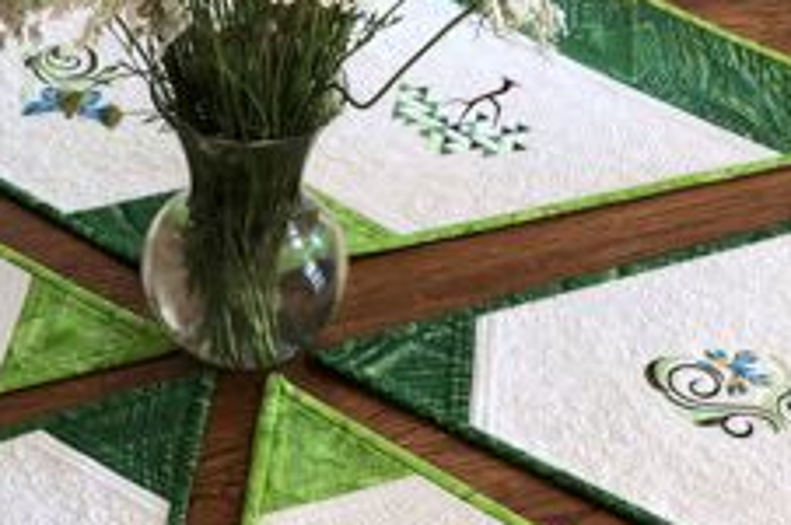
(1) will need to grip the clear glass vase near (x=243, y=253), how wide is it
Solution: 0.14 m
